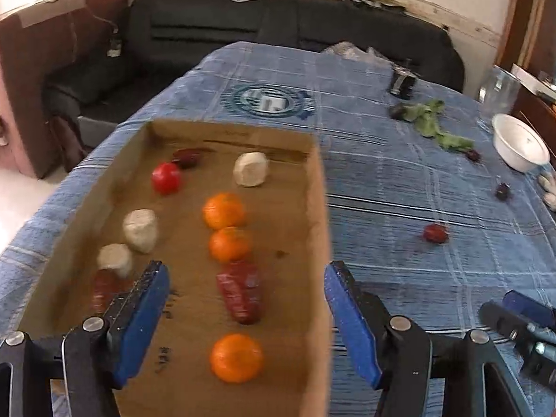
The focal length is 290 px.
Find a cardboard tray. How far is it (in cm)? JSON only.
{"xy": [276, 413], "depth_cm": 14.9}
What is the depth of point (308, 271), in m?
0.24
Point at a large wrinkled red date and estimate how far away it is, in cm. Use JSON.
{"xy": [239, 288], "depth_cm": 19.5}
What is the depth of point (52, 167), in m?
1.40
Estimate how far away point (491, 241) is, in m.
0.27
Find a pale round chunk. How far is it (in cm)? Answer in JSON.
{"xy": [140, 224], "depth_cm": 22.3}
